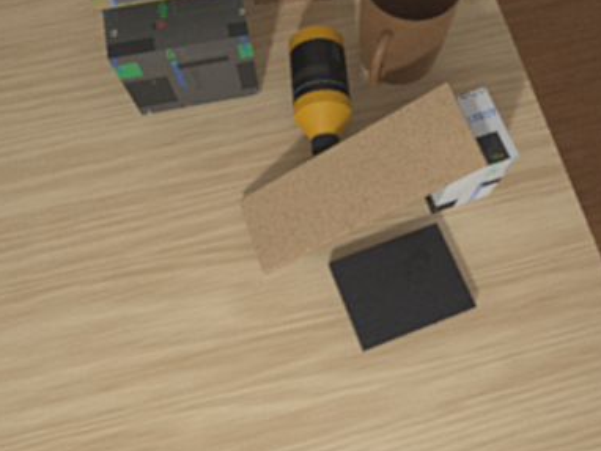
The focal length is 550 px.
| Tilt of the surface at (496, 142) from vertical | 90 deg |
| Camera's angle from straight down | 19 deg |
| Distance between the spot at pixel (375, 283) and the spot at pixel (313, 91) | 8.0 inches |
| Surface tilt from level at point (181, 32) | 0 deg |
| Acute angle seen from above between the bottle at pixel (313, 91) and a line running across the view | 86 deg |
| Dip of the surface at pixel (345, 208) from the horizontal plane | 28 deg |
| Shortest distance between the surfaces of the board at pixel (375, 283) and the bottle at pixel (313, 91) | 4.1 inches |
